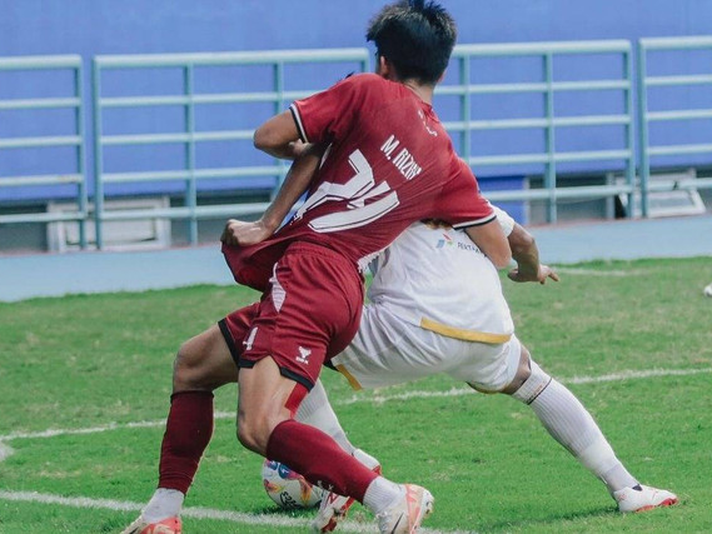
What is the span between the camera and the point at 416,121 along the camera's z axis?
430 inches

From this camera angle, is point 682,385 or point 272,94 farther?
point 272,94

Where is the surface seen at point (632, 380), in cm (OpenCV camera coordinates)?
(140, 58, 1758)

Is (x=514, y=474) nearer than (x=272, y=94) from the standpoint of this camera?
Yes

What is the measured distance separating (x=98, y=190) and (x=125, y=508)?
18550mm

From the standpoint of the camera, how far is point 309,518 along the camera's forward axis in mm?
12305

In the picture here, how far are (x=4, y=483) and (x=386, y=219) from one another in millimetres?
3578

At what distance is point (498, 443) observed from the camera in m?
14.8

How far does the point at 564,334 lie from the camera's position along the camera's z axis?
20.6 metres

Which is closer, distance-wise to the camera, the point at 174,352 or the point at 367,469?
the point at 367,469

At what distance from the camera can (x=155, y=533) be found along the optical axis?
37.3ft

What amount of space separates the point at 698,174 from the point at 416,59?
28.4 metres

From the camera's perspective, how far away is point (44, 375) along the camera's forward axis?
19.3 m

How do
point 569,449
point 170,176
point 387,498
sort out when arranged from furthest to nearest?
point 170,176
point 569,449
point 387,498

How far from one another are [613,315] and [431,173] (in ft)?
35.6

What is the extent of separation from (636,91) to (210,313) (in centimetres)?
1486

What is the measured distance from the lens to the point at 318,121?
10680mm

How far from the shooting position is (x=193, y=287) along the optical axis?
25.9 m

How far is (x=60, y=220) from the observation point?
1207 inches

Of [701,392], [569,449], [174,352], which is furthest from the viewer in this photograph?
[174,352]

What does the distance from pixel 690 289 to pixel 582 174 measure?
44.9ft

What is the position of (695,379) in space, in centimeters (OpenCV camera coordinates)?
(170, 56, 1742)

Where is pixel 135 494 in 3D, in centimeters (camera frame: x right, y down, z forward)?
(-85, 88, 1340)
